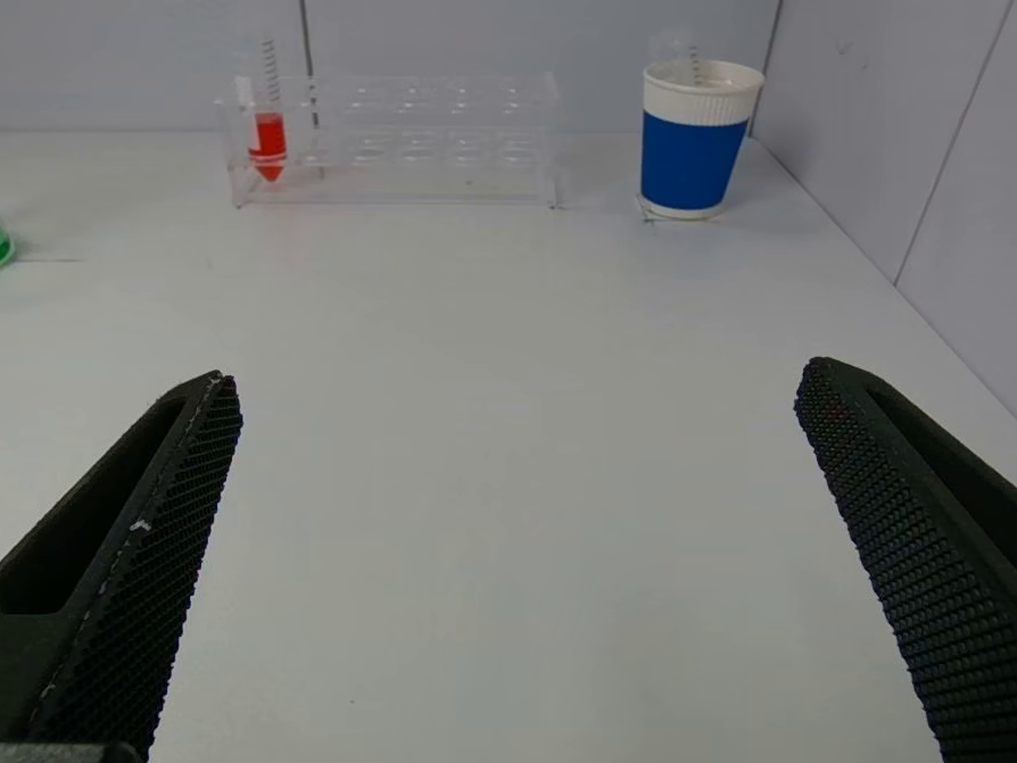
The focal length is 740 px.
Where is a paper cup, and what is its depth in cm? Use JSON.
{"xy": [701, 92], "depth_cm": 45.9}
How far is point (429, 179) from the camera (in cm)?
54.0
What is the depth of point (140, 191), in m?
0.562
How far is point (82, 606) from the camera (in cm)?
7.7
